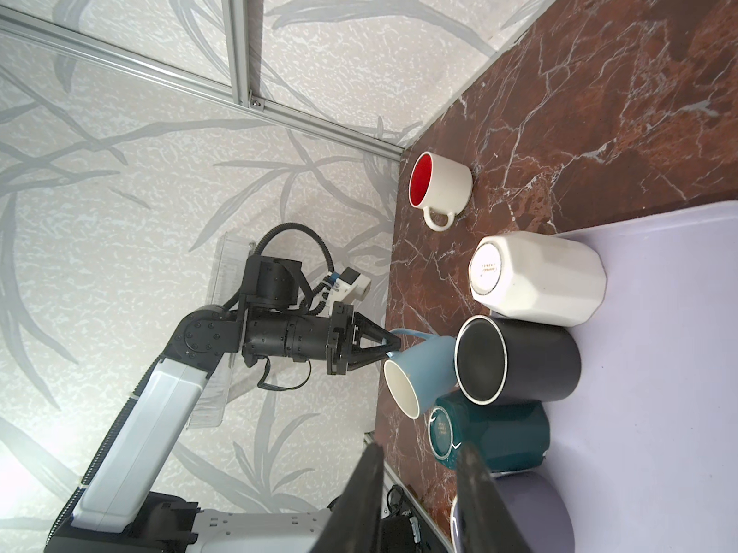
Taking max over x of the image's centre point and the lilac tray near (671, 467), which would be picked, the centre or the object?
The object.
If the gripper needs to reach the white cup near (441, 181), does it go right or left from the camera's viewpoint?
Right.
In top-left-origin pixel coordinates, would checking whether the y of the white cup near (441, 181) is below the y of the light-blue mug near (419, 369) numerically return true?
Yes.
